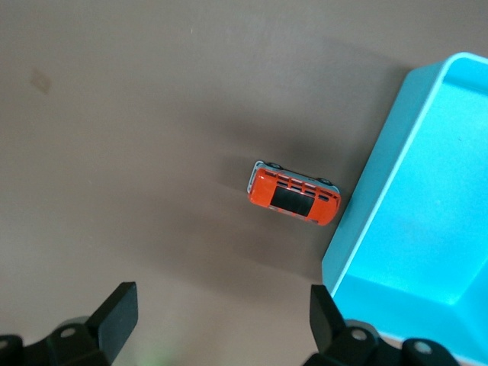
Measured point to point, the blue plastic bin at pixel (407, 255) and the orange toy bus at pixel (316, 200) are nineteen centimetres apart.
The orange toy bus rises six centimetres from the table.
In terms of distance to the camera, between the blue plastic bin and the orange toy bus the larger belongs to the blue plastic bin.
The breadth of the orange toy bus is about five centimetres.
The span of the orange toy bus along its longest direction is eleven centimetres.
